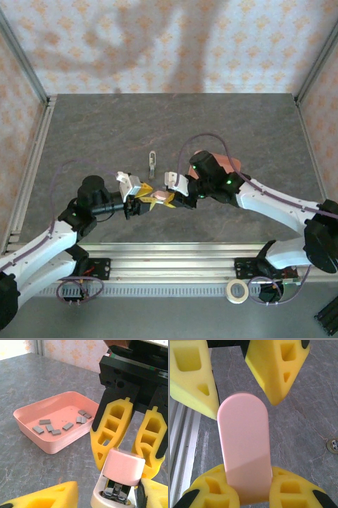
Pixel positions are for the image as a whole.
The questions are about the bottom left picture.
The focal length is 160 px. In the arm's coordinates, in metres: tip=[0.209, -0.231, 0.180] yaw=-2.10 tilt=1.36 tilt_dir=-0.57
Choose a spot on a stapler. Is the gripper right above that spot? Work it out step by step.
Stapler: at (123, 469)
Going straight down, the gripper lands at: (105, 493)
Error right in the picture ≈ 0.009 m
Error up in the picture ≈ 0.010 m
Picture right, in the arm's axes = (cos(yaw), sin(yaw)) = (cos(-2.10), sin(-2.10)) = (-0.505, -0.863)
Picture up, in the arm's axes = (-sin(yaw), cos(yaw)) = (0.863, -0.505)
Move = error right * picture right + error up * picture up = 0.009 * (-0.505, -0.863) + 0.010 * (0.863, -0.505) = (0.004, -0.013) m
New position = tip + move = (0.209, -0.231) + (0.004, -0.013) = (0.213, -0.244) m
Distance to move = sqrt(0.004^2 + (-0.013)^2) = 0.014 m
Lined up (within 0.02 m)? 0.014 < 0.02, so yes
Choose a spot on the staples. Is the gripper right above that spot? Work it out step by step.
Staples: at (50, 427)
Going straight down, the gripper lands at: (105, 493)
Error right in the picture ≈ -0.105 m
Error up in the picture ≈ 0.239 m
Picture right, in the arm's axes = (cos(yaw), sin(yaw)) = (cos(-2.10), sin(-2.10)) = (-0.505, -0.863)
Picture up, in the arm's axes = (-sin(yaw), cos(yaw)) = (0.863, -0.505)
Move = error right * picture right + error up * picture up = -0.105 * (-0.505, -0.863) + 0.239 * (0.863, -0.505) = (0.259, -0.030) m
New position = tip + move = (0.209, -0.231) + (0.259, -0.030) = (0.468, -0.261) m
Distance to move = sqrt(0.259^2 + (-0.030)^2) = 0.261 m
Lined up (within 0.02 m)? 0.261 >= 0.02, so no
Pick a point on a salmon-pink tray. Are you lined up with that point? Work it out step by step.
Salmon-pink tray: at (54, 442)
Going straight down, the gripper lands at: (105, 493)
Error right in the picture ≈ -0.076 m
Error up in the picture ≈ 0.163 m
Picture right, in the arm's axes = (cos(yaw), sin(yaw)) = (cos(-2.10), sin(-2.10)) = (-0.505, -0.863)
Picture up, in the arm's axes = (-sin(yaw), cos(yaw)) = (0.863, -0.505)
Move = error right * picture right + error up * picture up = -0.076 * (-0.505, -0.863) + 0.163 * (0.863, -0.505) = (0.179, -0.017) m
New position = tip + move = (0.209, -0.231) + (0.179, -0.017) = (0.388, -0.248) m
Distance to move = sqrt(0.179^2 + (-0.017)^2) = 0.180 m
Lined up (within 0.02 m)? 0.180 >= 0.02, so no
